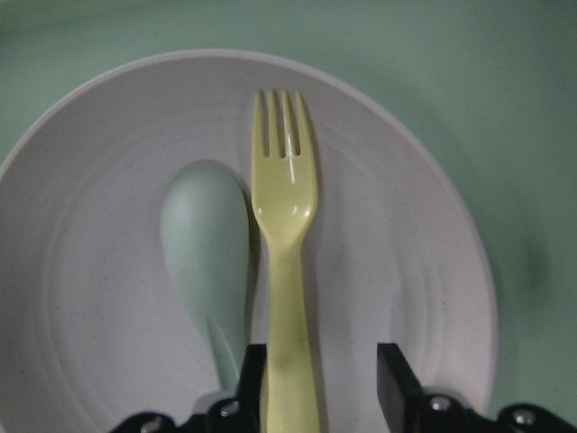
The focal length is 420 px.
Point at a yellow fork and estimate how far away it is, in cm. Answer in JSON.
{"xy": [284, 207], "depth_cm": 15.9}
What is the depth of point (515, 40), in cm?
15.3
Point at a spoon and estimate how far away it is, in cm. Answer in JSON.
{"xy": [206, 244], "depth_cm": 15.7}
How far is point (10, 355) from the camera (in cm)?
17.2
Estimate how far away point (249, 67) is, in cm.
14.3
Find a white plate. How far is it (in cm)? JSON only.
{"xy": [397, 271], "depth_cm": 16.0}
